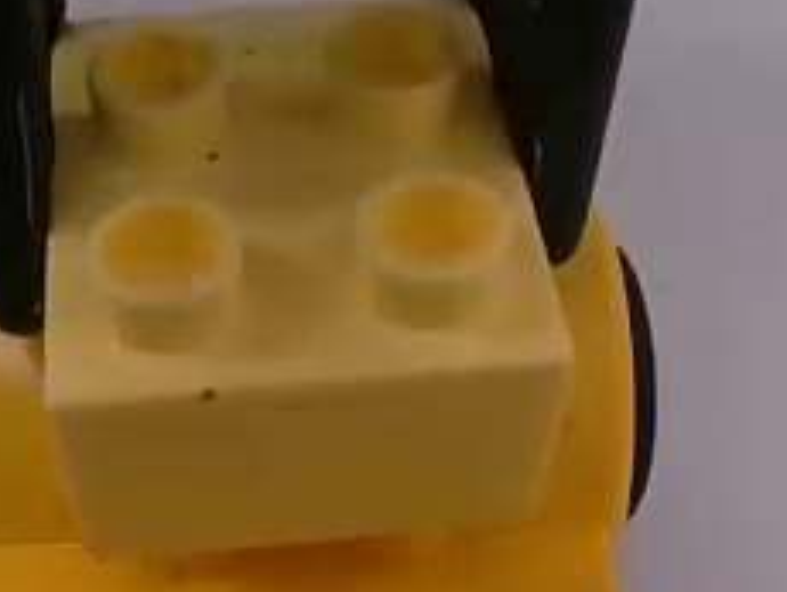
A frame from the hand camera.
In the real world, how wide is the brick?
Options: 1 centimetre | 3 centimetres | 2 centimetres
3 centimetres
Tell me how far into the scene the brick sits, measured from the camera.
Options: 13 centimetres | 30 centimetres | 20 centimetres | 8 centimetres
8 centimetres
